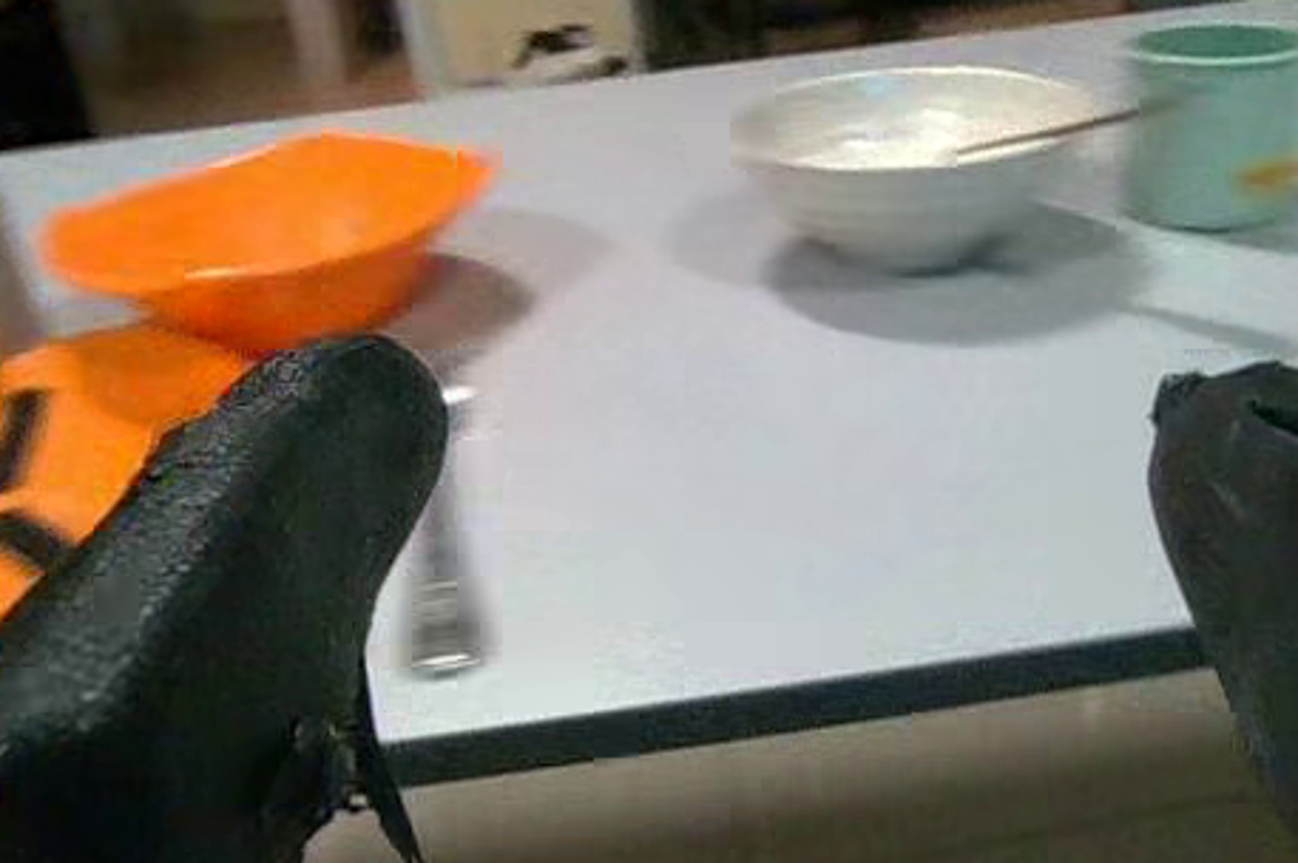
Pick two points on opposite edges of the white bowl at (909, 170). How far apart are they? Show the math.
True size ≈ 12.1 cm
Endpoints: (751, 170), (1055, 170)
Size in pixels = 1055 − 751 = 304 px
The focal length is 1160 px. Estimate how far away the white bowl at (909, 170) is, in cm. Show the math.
Depth = focal length × true size / size in pixels = 1160 × 12.1 / 304 = 46.2 cm
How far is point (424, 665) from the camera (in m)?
0.301
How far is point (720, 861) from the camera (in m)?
1.018
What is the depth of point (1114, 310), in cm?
44.8
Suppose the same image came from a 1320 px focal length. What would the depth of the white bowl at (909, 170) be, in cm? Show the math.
Depth = focal length × true size / size in pixels = 1320 × 12.1 / 304 = 52.5 cm
